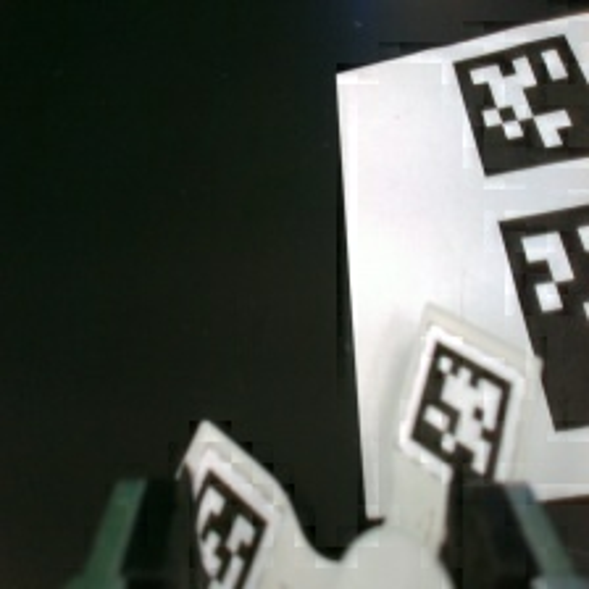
Give the 3D distance separating the surface at x=398, y=122 and the surface at x=156, y=143. Roughly is fine. Use a full sentence.
Going straight from the surface at x=398, y=122 to the surface at x=156, y=143 covers 4in.
The surface at x=156, y=143: more than 4in from the lens or not? Reply YES or NO.
YES
From where this photo was taken, how far away is the surface at x=487, y=277? Roughly is fine. Tell me briefly.
The camera is separated from the surface at x=487, y=277 by 5in.
Is the surface at x=521, y=361 farther from the camera than the surface at x=61, y=274, or is it the other way around? Use a full sentence.
Of the surface at x=521, y=361 and the surface at x=61, y=274, the more remote from the camera is the surface at x=61, y=274.
